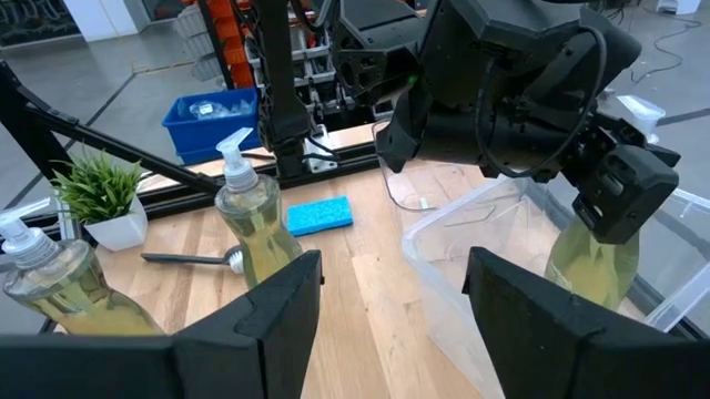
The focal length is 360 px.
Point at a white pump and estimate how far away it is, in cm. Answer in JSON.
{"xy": [240, 175], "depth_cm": 32.3}
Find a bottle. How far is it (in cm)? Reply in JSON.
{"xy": [56, 283], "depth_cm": 28.5}
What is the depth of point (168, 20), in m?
5.480
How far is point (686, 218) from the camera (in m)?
0.345
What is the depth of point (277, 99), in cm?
54.8
